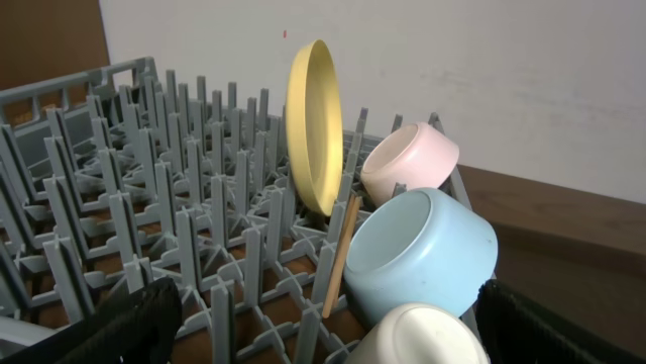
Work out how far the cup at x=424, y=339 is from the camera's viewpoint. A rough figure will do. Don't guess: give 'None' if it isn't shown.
161 mm
